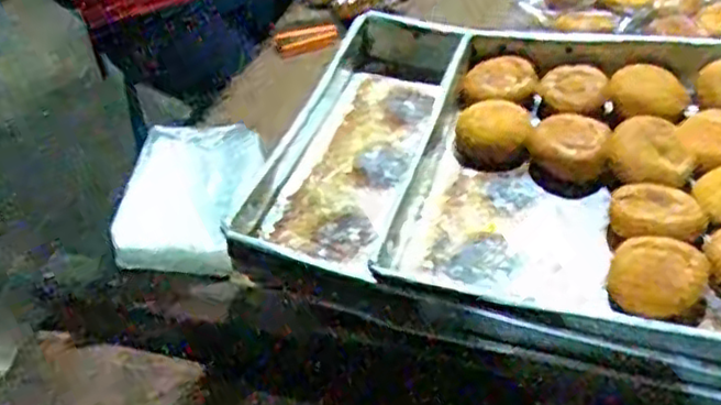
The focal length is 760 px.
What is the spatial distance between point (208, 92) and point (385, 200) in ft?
3.564

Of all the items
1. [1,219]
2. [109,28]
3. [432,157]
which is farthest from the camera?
[109,28]

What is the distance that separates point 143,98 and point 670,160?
125.0 cm

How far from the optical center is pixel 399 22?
970 millimetres

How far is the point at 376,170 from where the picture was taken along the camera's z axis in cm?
84.5

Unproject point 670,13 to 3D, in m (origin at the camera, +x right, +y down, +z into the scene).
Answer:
(0.487, -0.296, 1.200)

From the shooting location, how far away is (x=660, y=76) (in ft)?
2.869

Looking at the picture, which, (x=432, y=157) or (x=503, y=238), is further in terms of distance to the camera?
(x=432, y=157)

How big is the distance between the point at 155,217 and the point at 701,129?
608 millimetres

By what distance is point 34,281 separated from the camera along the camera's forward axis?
80.6cm

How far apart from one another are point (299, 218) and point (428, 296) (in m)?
0.203

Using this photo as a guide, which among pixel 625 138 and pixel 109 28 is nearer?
pixel 625 138

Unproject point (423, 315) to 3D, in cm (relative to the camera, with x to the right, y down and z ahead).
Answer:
(5.3, 9.4, 63.6)

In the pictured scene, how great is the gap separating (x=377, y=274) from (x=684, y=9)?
0.839 m

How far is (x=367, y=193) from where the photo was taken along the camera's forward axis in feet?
2.701

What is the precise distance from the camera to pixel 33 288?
32.08 inches

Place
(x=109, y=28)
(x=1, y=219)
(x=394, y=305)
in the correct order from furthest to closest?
(x=109, y=28) > (x=1, y=219) > (x=394, y=305)

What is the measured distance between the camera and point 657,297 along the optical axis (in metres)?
0.661

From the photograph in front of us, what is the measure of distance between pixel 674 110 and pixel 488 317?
0.401m

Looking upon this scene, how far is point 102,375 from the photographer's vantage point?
0.802 metres

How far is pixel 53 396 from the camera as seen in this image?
811 mm

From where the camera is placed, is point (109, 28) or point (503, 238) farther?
point (109, 28)

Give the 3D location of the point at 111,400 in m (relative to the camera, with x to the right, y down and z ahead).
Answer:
(-0.253, 0.201, 0.778)
